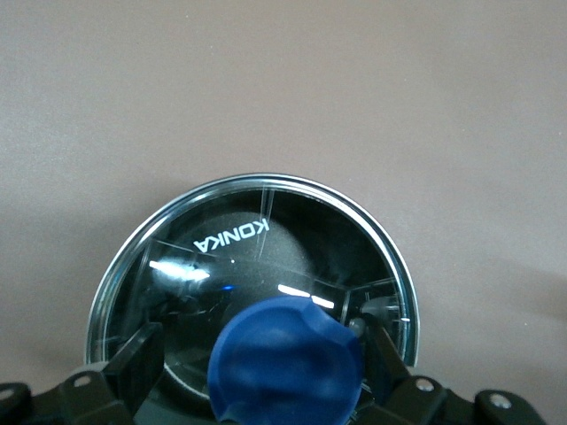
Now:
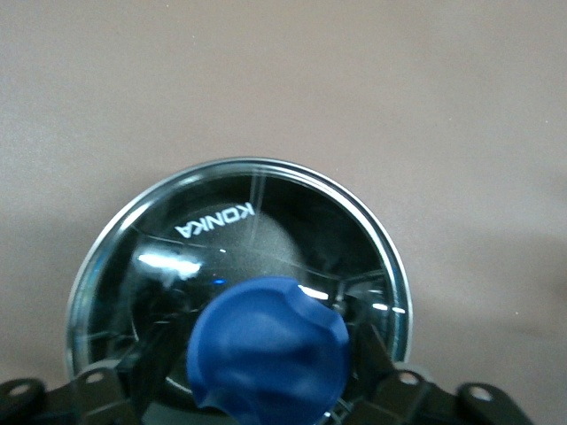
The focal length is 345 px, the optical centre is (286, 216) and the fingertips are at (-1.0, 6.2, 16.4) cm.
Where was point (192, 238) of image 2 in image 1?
[208, 251]
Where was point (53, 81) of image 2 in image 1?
[75, 89]
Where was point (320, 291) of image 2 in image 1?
[326, 300]
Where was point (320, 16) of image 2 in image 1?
[336, 26]
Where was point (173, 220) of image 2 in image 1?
[189, 228]
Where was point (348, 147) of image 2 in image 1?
[362, 157]
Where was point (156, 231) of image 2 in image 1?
[172, 238]
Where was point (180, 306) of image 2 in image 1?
[192, 311]
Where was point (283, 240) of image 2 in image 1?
[298, 251]
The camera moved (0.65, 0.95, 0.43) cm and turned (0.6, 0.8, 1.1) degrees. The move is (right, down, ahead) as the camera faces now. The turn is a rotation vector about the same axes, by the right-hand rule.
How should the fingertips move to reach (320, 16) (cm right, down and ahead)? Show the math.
Same point in image 1: (336, 26)
Lens distortion: small
Without the rotation = (336, 26) rotated by (-0.6, -0.8, -1.1) degrees = (327, 30)
Disparity in y = 30 - 16 = 14 px
Pixels from centre = 30 - 216 = -186 px
Depth = (focal length · move down - pixels from centre · move ahead) / disparity = (345 · 0.95 - (-186) · 0.43) / 14 = (327.75 - (-79.98)) / 14 = 407.73 / 14 = 29.1 cm
Right of the camera ≈ 2.9 cm
Down from the camera ≈ -17.1 cm
Offset = (right, down, depth) - fingertips = (2.9, -17.1, 29.1) - (-1.0, 6.2, 16.4) = (3.9, -23.3, 12.7) cm
Between the fingers? no
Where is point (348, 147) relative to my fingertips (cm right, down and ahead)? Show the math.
Same point in image 1: (362, 157)
Lens distortion: small
Without the rotation = (362, 157) rotated by (-0.6, -0.8, -1.1) degrees = (356, 159)
Disparity in y = 159 - 147 = 12 px
Pixels from centre = 159 - 216 = -57 px
Depth = (focal length · move down - pixels from centre · move ahead) / disparity = (345 · 0.95 - (-57) · 0.43) / 12 = (327.75 - (-24.51)) / 12 = 352.26 / 12 = 29.4 cm
Right of the camera = (x - centre x) · depth / focal length = (348 - 286) · 29.4 / 345 = 5.3 cm
Down from the camera = (y - centre y) · depth / focal length = (147 - 216) · 29.4 / 345 = -5.9 cm
Offset = (right, down, depth) - fingertips = (5.3, -5.9, 29.4) - (-1.0, 6.2, 16.4) = (6.3, -12.1, 13.0) cm
Between the fingers? no
